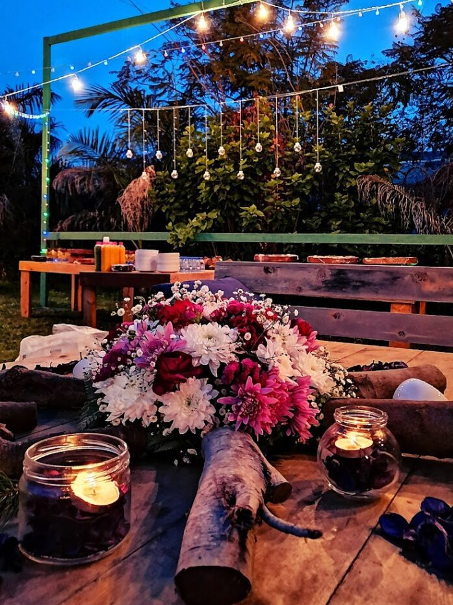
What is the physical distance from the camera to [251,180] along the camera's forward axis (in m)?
5.65

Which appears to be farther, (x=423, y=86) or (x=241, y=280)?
(x=423, y=86)

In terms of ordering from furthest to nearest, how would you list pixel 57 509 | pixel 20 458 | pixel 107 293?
pixel 107 293, pixel 20 458, pixel 57 509

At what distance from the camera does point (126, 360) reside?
44.0 inches

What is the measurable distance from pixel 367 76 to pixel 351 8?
1.14 meters

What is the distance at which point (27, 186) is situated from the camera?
9445mm

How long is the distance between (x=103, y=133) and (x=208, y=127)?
1779mm

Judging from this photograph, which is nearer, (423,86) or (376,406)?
(376,406)

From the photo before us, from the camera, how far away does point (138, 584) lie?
0.62 metres

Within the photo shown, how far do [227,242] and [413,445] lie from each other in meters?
5.24

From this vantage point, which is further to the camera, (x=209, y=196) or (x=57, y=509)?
(x=209, y=196)

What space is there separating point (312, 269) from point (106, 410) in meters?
2.74

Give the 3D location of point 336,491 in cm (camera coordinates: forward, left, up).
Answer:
(87, -17, -29)

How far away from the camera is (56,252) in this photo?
6174mm

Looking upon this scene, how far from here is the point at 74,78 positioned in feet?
20.9

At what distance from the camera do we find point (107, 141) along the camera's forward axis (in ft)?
24.6

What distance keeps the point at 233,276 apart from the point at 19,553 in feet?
10.6

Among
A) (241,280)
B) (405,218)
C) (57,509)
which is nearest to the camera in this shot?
(57,509)

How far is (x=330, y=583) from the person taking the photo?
2.06ft

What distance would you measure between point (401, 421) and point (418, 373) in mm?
377

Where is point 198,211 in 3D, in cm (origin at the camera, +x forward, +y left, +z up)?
(610, 31, 101)

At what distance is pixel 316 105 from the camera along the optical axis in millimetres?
5935

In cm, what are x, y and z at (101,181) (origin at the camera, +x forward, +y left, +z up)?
(760, 172, 166)
